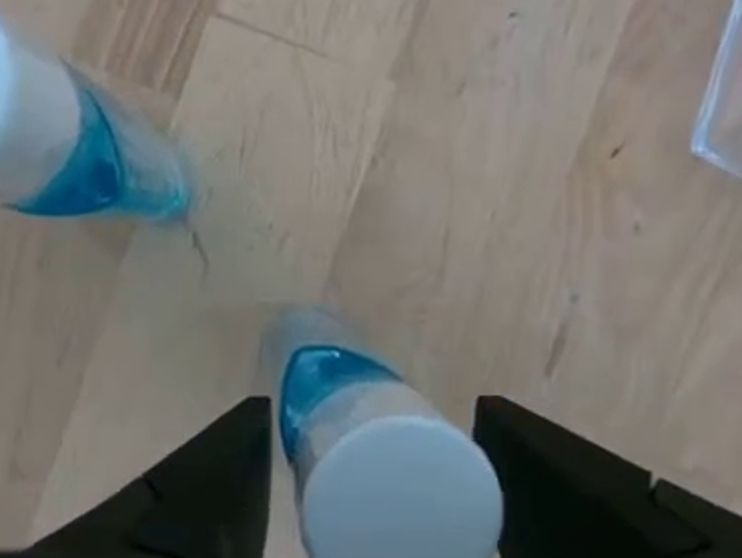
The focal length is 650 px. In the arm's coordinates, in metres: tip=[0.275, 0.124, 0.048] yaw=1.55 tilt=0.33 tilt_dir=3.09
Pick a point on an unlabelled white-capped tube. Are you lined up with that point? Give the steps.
Unlabelled white-capped tube: at (392, 498)
Going straight down, the gripper lands at: (372, 418)
Offset right in the image ~ -0.002 m
Offset up in the image ~ 0.001 m
Image right, in the arm's axes = (cos(yaw), sin(yaw)) = (cos(1.55), sin(1.55)) = (0.021, 1.000)
Image up, in the arm's axes = (-sin(yaw), cos(yaw)) = (-1.000, 0.021)
Move = offset right * image right + offset up * image up = -0.002 * (0.021, 1.000) + 0.001 * (-1.000, 0.021) = (-0.001, -0.002) m
Goal = tip + move = (0.275, 0.124) + (-0.001, -0.002) = (0.274, 0.122) m
Distance to move = sqrt((-0.001)**2 + (-0.002)**2) = 0.002 m
Lined up (within 0.02 m)? 0.002 < 0.02, so yes
